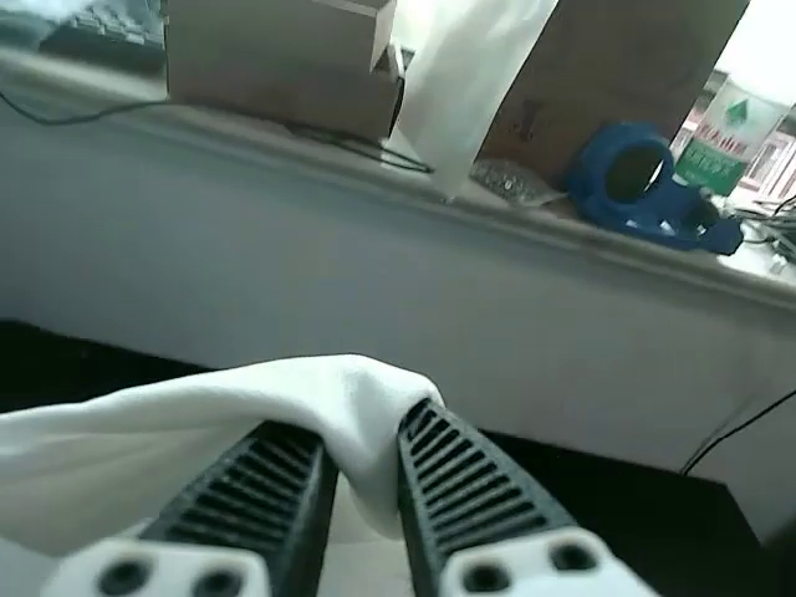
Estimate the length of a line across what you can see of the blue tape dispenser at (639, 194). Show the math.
Physical span ≈ 13.7 cm
Endpoints: (591, 140), (688, 249)
Span in pixels = √((688 - 591)² + (249 - 140)²) = 146 px
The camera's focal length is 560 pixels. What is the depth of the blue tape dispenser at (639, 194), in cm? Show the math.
Depth = focal length × physical span / span in pixels = 560 × 13.7 / 146 = 52.5 cm
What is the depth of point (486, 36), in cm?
44.8
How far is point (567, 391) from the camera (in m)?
0.63
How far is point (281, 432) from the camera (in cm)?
10.8
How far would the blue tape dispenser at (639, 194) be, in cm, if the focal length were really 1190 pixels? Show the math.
Depth = focal length × physical span / span in pixels = 1190 × 13.7 / 146 = 111.7 cm
